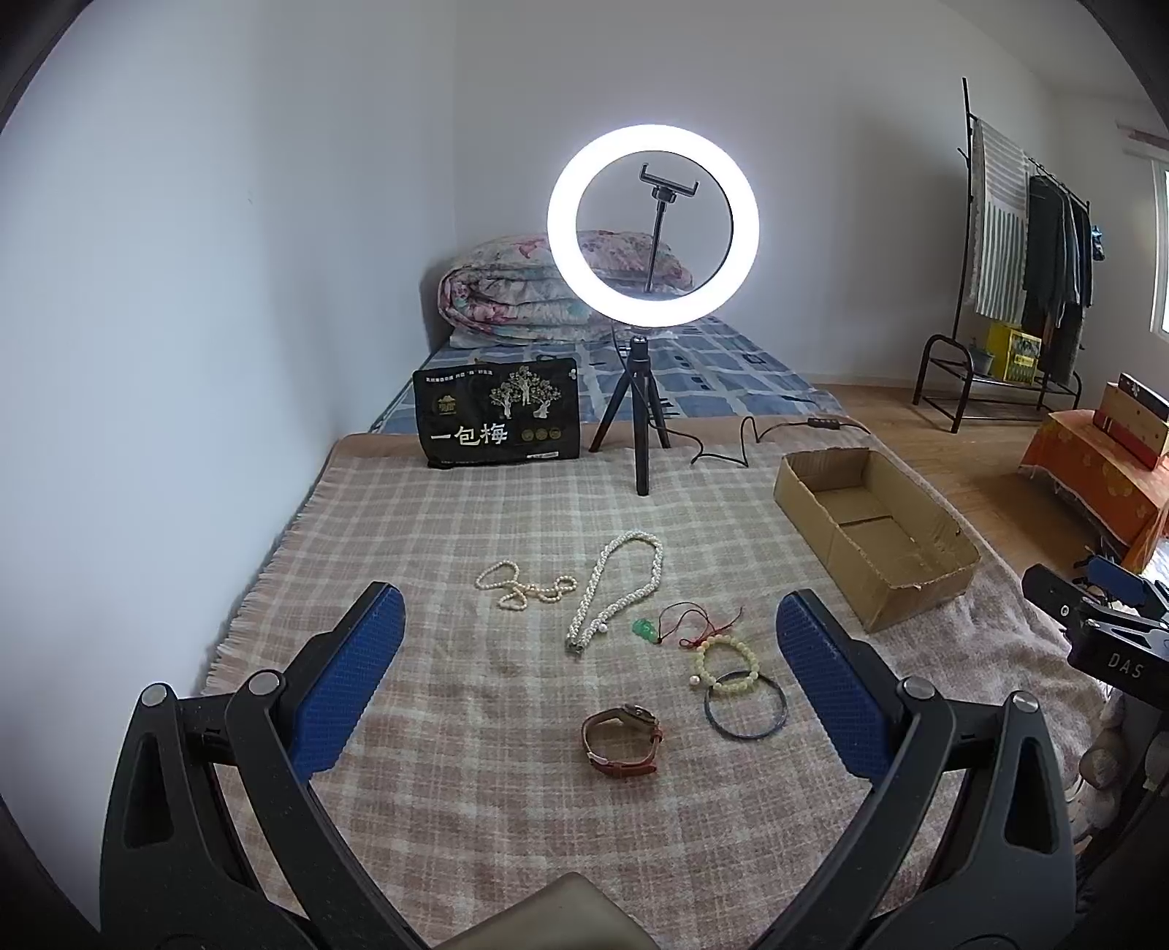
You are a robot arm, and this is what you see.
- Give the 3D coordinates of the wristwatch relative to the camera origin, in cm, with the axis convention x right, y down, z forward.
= [3.7, 19.0, 29.6]
